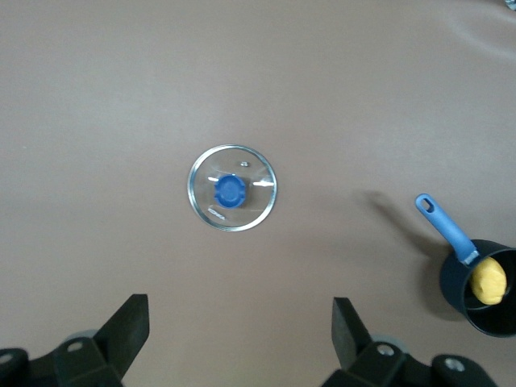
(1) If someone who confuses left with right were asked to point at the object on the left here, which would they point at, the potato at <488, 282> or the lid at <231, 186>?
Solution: the potato
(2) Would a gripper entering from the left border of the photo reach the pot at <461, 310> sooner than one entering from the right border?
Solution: no
